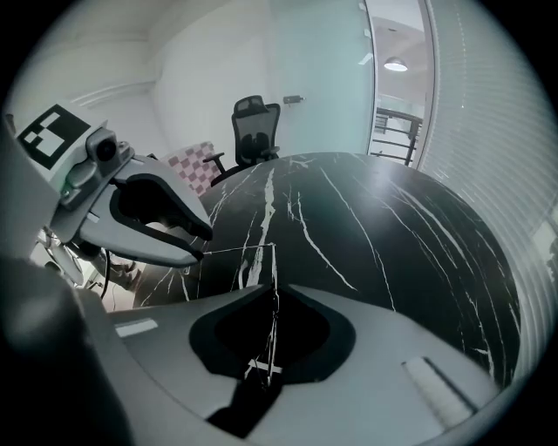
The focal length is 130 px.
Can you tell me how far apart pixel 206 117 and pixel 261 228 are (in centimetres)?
203.0

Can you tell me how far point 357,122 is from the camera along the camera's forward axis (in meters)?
1.031

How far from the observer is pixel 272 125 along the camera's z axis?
3.482 feet

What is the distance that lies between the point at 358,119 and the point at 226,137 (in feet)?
5.187

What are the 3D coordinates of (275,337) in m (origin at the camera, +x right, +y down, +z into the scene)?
(-0.001, 0.127, 0.113)

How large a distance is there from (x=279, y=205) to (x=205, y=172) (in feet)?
4.012

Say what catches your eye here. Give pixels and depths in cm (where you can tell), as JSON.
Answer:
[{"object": "glasses", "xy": [275, 266]}, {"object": "office chair", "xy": [255, 131], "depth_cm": 112.9}]

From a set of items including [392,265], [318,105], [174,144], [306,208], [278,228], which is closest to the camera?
[392,265]

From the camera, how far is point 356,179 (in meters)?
0.280

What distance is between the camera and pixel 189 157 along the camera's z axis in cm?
94.8

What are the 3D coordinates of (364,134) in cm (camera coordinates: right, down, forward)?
(92.2, -90.1, 108.4)

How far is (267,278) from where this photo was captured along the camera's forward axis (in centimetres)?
14.8

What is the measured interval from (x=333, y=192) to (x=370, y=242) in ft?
0.436

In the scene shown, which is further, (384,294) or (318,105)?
(318,105)

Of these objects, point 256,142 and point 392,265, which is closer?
point 392,265

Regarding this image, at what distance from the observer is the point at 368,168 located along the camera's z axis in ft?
1.051

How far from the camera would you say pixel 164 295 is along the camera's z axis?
0.138m

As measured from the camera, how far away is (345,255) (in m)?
0.153
